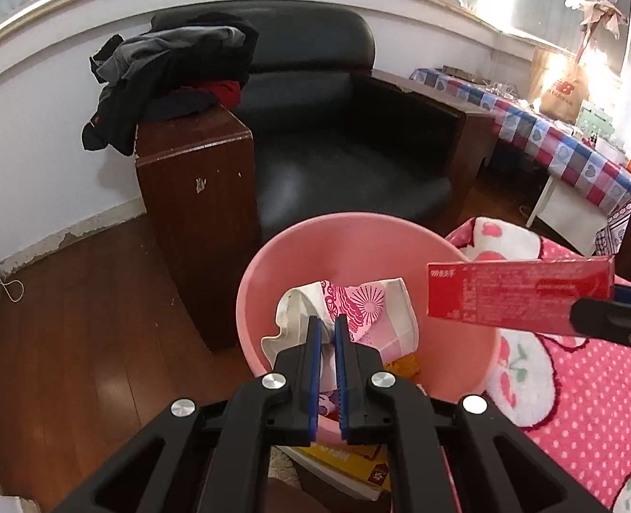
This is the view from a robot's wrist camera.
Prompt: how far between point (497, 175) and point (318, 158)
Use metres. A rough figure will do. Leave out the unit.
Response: 1.44

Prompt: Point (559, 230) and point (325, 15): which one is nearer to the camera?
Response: point (325, 15)

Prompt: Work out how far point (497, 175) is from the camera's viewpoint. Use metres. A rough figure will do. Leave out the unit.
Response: 1.58

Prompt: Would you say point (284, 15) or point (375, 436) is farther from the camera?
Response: point (284, 15)

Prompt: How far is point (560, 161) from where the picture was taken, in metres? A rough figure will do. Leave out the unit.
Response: 0.89

